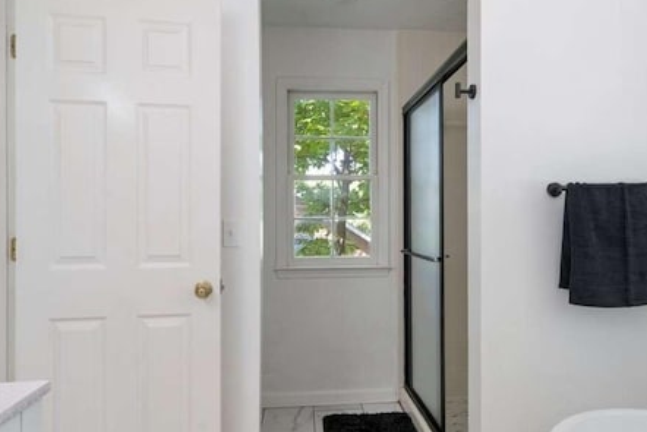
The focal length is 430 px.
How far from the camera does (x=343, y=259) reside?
9.31ft

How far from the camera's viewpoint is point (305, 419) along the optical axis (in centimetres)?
257

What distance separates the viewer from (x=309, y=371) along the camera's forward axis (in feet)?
9.15

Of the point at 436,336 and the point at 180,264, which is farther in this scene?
the point at 436,336

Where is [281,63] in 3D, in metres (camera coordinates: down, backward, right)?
(-0.98, -2.77, -0.26)

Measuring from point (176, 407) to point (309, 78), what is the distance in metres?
2.02

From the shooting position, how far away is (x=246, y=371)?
6.06 ft

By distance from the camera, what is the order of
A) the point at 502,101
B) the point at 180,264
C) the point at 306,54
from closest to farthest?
1. the point at 502,101
2. the point at 180,264
3. the point at 306,54

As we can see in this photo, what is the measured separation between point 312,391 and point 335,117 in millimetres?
1784

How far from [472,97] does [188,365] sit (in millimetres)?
1437

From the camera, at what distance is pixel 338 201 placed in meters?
2.86

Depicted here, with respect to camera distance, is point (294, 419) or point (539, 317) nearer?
point (539, 317)

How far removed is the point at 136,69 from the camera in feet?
5.33

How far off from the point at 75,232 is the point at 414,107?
6.14ft

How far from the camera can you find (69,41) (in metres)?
1.59

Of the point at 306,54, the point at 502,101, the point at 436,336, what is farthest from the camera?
the point at 306,54

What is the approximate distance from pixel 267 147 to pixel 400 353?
1593 millimetres

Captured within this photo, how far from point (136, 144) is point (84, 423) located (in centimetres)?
104

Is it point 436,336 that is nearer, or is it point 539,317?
point 539,317

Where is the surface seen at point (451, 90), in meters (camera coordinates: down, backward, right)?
(-0.73, -2.44, 0.74)

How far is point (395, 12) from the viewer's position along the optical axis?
8.35ft

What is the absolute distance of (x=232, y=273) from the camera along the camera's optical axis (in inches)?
72.5

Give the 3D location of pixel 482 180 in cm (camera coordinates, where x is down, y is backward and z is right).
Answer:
(-12, -142, 53)
